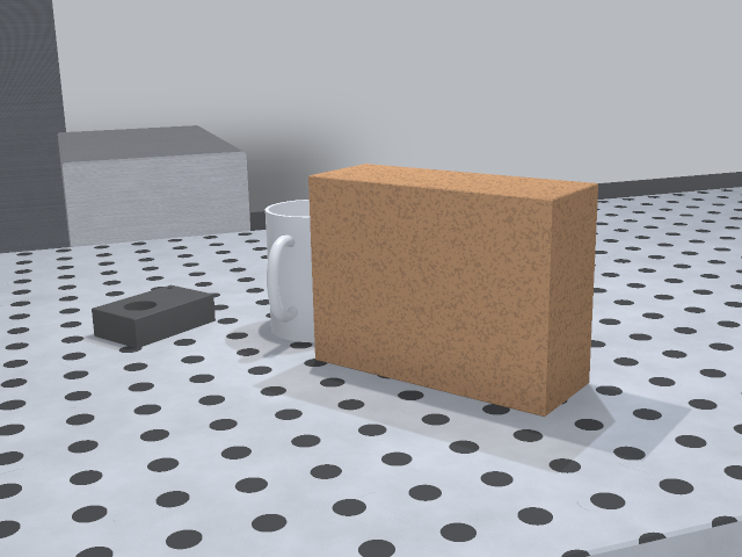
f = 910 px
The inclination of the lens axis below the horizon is 15°.
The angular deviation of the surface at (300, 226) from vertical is 0°.
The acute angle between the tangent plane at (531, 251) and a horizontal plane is 90°.
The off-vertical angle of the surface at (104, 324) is 0°.
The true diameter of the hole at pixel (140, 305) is 3.1 centimeters.
